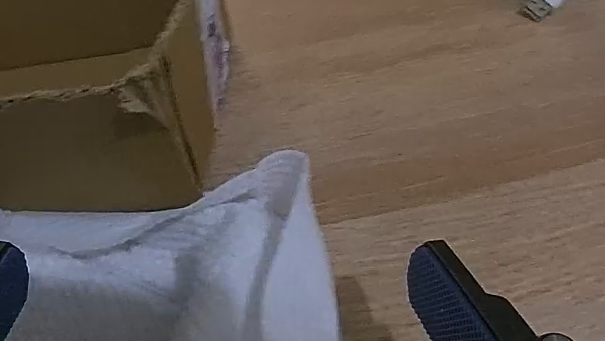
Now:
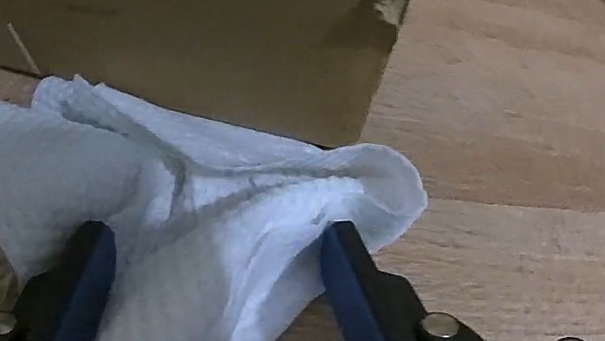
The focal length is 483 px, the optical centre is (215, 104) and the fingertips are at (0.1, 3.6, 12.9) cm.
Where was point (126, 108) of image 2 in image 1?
[19, 223]
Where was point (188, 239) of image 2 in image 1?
[65, 311]
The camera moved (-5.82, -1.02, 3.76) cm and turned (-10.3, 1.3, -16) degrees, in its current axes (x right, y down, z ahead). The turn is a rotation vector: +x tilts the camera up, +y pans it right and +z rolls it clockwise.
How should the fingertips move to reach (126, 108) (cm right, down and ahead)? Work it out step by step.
In image 1: (19, 223)
Lens distortion: too large to triangulate
Depth ≈ 14.3 cm
Right of the camera = (x - centre x) * depth / focal length = (126 - 215) * 14.3 / 483 = -2.6 cm
Down from the camera = (y - centre y) * depth / focal length = (108 - 104) * 14.3 / 483 = 0.1 cm
Offset = (right, down, depth) - fingertips = (-2.6, 0.1, 14.3) - (0.1, 3.6, 12.9) = (-2.7, -3.5, 1.4) cm
Is that point where the fingertips would close? no
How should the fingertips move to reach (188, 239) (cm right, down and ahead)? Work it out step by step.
In image 1: (65, 311)
Lens distortion: too large to triangulate
Depth ≈ 11.1 cm
Right of the camera = (x - centre x) * depth / focal length = (188 - 215) * 11.1 / 483 = -0.6 cm
Down from the camera = (y - centre y) * depth / focal length = (239 - 104) * 11.1 / 483 = 3.1 cm
Offset = (right, down, depth) - fingertips = (-0.6, 3.1, 11.1) - (0.1, 3.6, 12.9) = (-0.7, -0.5, -1.8) cm
Is that point where the fingertips would close? yes
